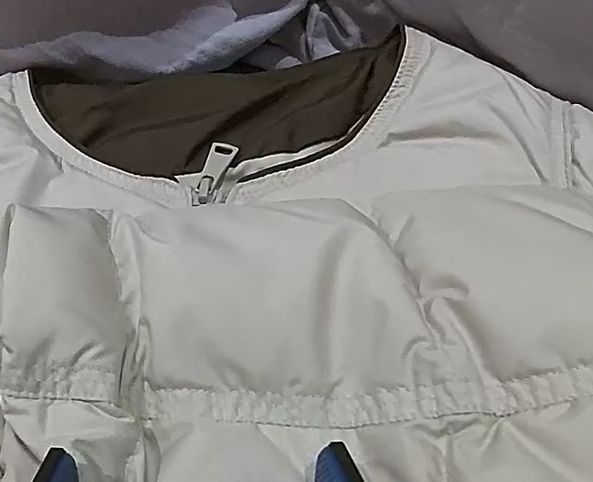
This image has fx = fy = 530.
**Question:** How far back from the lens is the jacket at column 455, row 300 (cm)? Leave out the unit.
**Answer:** 14.5

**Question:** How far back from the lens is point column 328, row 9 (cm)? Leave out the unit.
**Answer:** 28.6

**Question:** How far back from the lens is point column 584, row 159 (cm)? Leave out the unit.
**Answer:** 22.3

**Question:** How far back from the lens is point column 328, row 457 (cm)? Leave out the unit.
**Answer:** 10.8

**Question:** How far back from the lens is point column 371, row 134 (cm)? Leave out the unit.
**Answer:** 22.8

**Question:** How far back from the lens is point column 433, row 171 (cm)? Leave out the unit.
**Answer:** 21.1

